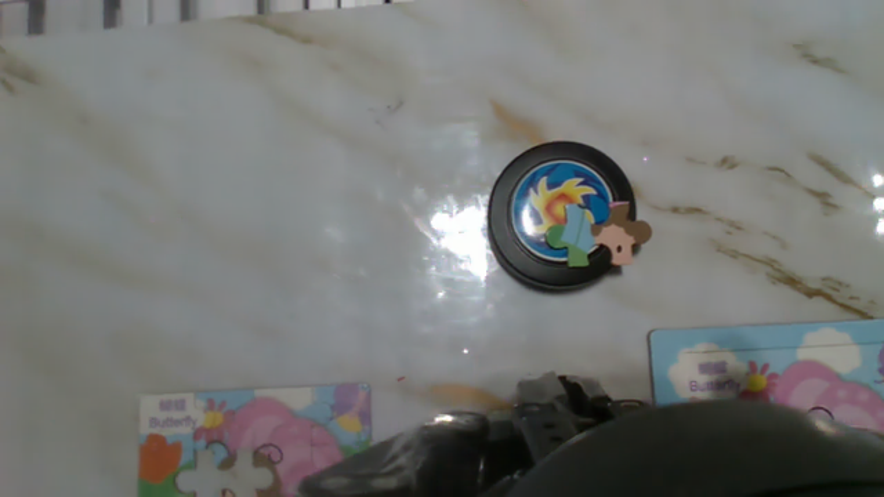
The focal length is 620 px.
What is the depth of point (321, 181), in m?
0.343
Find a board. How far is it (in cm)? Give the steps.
Position in the image: (256, 435)
Opposite edges: (140, 445), (370, 438)
Size in pixels = sqrt((370 - 140)**2 + (445 - 438)**2) = 230 px
Real size ~ 12.0 cm
Depth = focal length * real size / size in pixels = 620 * 12.0 / 230 = 32.3 cm
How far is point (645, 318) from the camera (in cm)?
32.8
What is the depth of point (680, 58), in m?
0.343
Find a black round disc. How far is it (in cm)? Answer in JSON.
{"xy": [554, 214], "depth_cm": 30.8}
